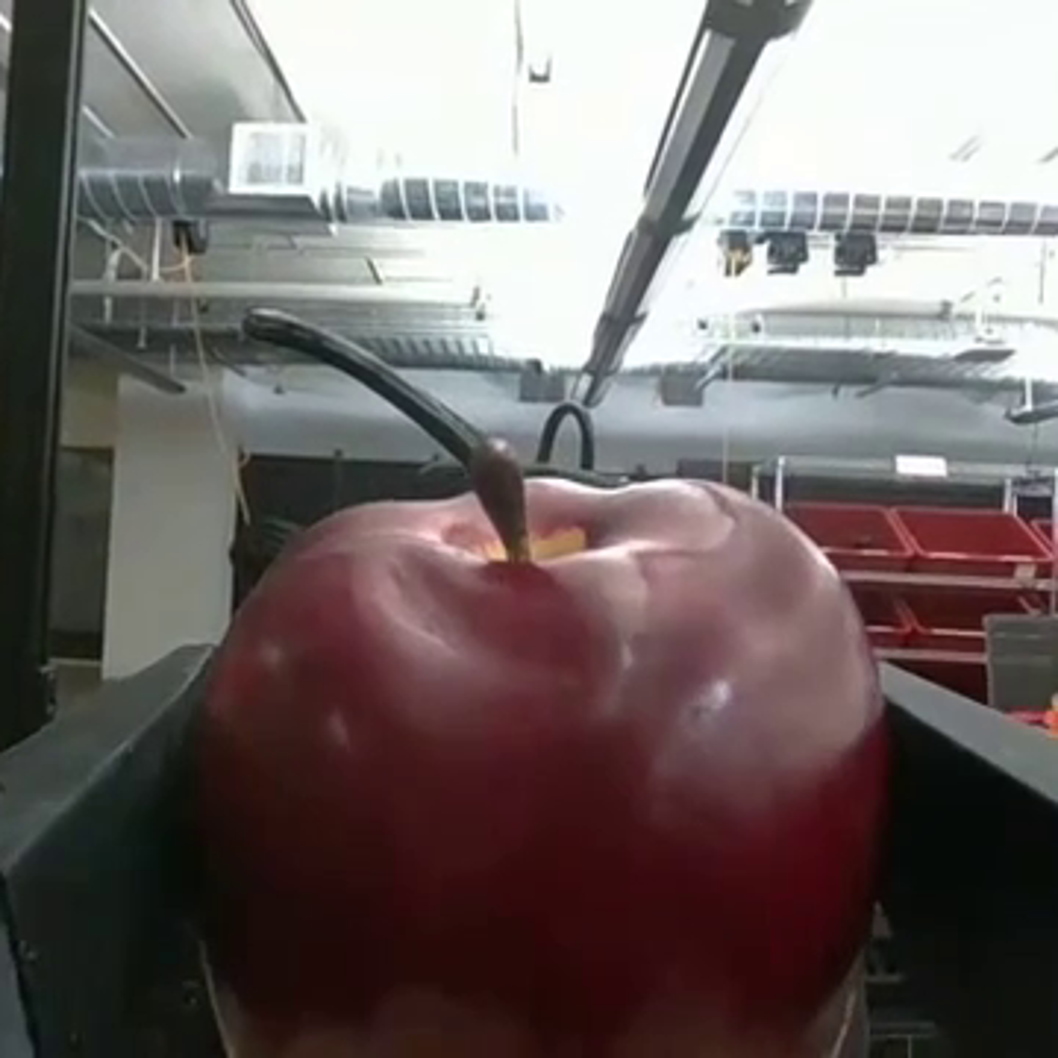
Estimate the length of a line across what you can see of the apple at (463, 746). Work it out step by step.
Real size ≈ 6.2 cm
Edges: (195, 746), (886, 746)
Apparent size = 886 - 195 = 691 px
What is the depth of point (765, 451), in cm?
525.8
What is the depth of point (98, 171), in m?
3.948
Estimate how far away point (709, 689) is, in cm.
7.8
